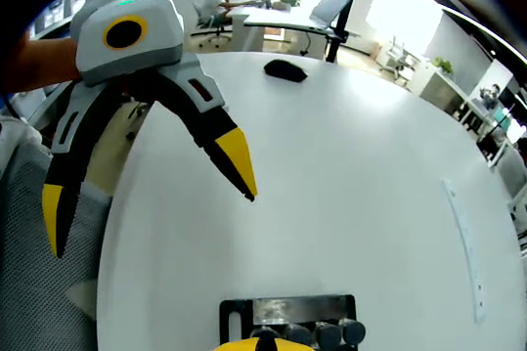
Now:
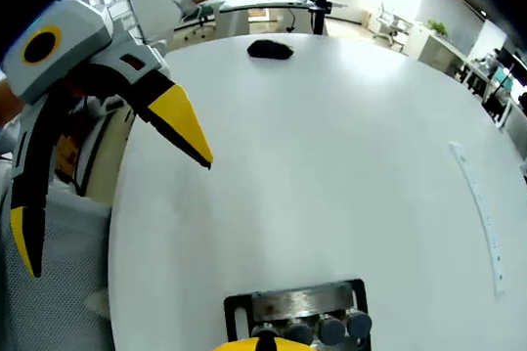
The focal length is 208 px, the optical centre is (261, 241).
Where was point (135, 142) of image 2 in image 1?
[148, 134]
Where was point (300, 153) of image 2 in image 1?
[305, 173]
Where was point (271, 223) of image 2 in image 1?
[272, 234]
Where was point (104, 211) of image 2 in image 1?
[106, 200]
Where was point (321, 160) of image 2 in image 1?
[323, 182]
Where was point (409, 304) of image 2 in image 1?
[394, 322]
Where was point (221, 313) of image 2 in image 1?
[215, 316]
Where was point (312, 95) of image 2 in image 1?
[320, 120]
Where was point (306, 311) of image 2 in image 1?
[304, 317]
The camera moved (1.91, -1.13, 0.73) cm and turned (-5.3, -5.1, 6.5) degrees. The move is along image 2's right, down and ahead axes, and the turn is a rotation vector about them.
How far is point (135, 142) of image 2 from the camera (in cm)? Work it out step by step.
In image 1: (148, 134)
Lens distortion: too large to triangulate
Estimated depth ≈ 25.2 cm
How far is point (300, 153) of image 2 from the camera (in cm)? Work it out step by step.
In image 1: (305, 173)
Lens distortion: too large to triangulate
Estimated depth ≈ 23.1 cm
